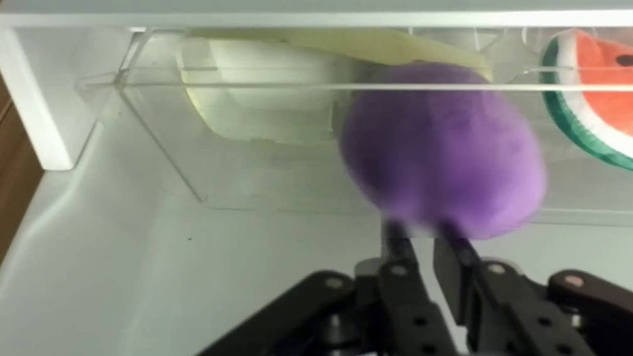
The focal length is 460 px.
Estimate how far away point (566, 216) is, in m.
0.26
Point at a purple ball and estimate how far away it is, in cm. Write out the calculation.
Position in the image: (441, 149)
Endpoints: (345, 163), (544, 165)
Size in the image = sqrt((544 - 345)^2 + (165 - 163)^2) = 199 px
Real size: about 7.5 cm
Depth = focal length * real size / size in the image = 460 * 7.5 / 199 = 17.3 cm
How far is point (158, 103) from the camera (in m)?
0.21
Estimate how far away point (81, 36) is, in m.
0.19
